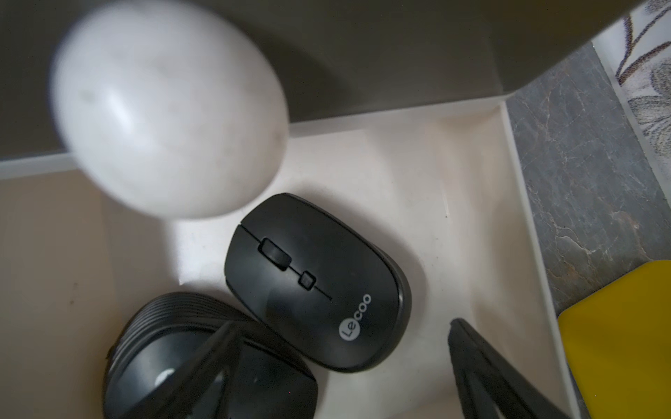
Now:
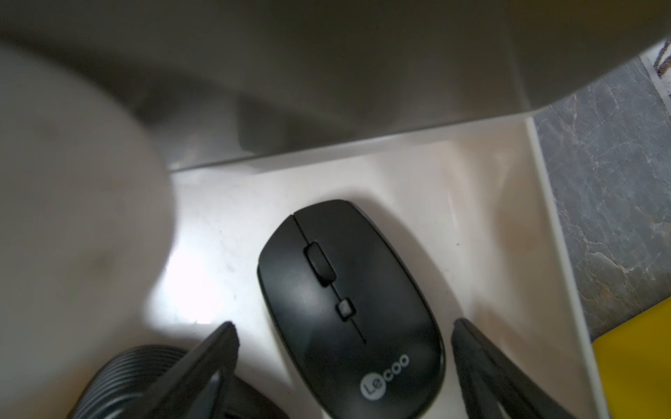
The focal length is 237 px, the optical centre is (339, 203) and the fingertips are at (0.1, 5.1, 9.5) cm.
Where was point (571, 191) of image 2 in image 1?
[543, 182]
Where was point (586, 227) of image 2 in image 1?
[556, 214]
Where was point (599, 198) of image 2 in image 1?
[567, 188]
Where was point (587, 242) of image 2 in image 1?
[556, 227]
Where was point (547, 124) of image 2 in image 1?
[524, 123]
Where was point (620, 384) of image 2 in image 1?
[580, 346]
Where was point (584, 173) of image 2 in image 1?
[555, 166]
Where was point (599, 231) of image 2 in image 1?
[566, 217]
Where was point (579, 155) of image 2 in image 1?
[551, 150]
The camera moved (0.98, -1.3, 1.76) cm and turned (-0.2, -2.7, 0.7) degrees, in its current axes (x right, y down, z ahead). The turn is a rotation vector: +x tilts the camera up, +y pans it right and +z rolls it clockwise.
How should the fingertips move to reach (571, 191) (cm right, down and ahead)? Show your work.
Same point in image 1: (543, 182)
Lens distortion: small
Corrected for the turn = (543, 182) rotated by (0.2, 2.7, -0.7) degrees = (563, 178)
Shift in y = 178 - 191 = -13 px
Pixels from centre = 178 - 203 = -25 px
Depth = (focal length * move down - pixels from centre * move ahead) / shift = (237 * (-1.3) - (-25) * 1.76) / (-13) = (-308.1 - (-44)) / (-13) = -264.1 / (-13) = 20.3 cm
Right of the camera = (x - centre x) * depth / focal length = (571 - 339) * 20.3 / 237 = 19.9 cm
Down from the camera = (y - centre y) * depth / focal length = (191 - 203) * 20.3 / 237 = -1.0 cm
Offset = (right, down, depth) - fingertips = (19.9, -1.0, 20.3) - (0.1, 5.1, 9.5) = (19.8, -6.1, 10.8) cm
If I closed now, would that point be between the fingertips? no
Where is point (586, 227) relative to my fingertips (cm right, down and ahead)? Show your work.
Same point in image 1: (556, 214)
Lens distortion: small
Corrected for the turn = (556, 214) rotated by (0.2, 2.7, -0.7) degrees = (578, 211)
Shift in y = 211 - 227 = -16 px
Pixels from centre = 211 - 203 = 8 px
Depth = (focal length * move down - pixels from centre * move ahead) / shift = (237 * (-1.3) - 8 * 1.76) / (-16) = (-308.1 - 14.08) / (-16) = -322.18 / (-16) = 20.1 cm
Right of the camera = (x - centre x) * depth / focal length = (586 - 339) * 20.1 / 237 = 20.9 cm
Down from the camera = (y - centre y) * depth / focal length = (227 - 203) * 20.1 / 237 = 2.0 cm
Offset = (right, down, depth) - fingertips = (20.9, 2.0, 20.1) - (0.1, 5.1, 9.5) = (20.8, -3.1, 10.6) cm
If I closed now, would that point be between the fingertips? no
